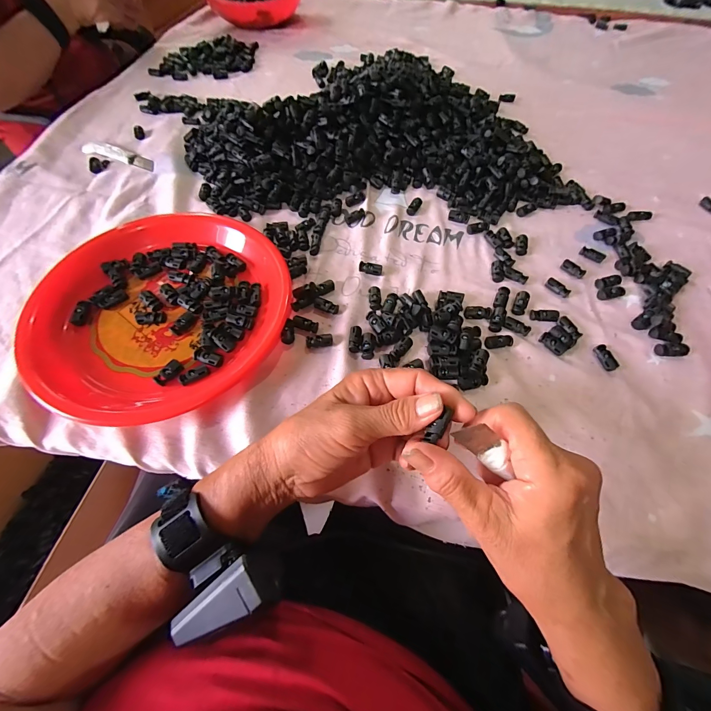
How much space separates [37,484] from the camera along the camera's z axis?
0.663 meters

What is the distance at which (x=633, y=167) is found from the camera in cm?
48.7

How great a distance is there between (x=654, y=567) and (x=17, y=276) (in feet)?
2.236

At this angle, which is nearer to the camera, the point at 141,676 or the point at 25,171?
the point at 141,676

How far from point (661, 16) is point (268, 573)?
4.247 feet

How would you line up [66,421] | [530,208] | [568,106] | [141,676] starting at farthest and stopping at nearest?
1. [568,106]
2. [530,208]
3. [66,421]
4. [141,676]

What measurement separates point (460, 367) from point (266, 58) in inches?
28.72

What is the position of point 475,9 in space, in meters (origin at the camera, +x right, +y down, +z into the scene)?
(0.272, -0.783, 0.742)

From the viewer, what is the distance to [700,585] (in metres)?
0.253

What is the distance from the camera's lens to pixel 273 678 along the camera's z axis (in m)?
0.196

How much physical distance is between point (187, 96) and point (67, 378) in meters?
0.522

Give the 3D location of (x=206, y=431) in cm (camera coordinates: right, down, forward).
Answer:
(-13.3, 6.8, 29.3)

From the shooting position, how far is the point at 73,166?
47.0 centimetres

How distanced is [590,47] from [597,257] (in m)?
0.603

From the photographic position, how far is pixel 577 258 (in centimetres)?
40.2

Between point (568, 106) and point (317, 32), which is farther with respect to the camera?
point (317, 32)

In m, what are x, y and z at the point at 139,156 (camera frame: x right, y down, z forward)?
(-0.314, -0.289, 0.477)

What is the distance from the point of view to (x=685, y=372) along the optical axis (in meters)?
0.325

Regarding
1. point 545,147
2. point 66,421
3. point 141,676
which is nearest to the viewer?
point 141,676

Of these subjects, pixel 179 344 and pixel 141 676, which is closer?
pixel 141 676

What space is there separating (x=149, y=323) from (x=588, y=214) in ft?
1.832

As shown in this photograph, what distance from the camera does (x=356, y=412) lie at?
0.673 ft

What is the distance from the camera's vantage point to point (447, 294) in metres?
0.364
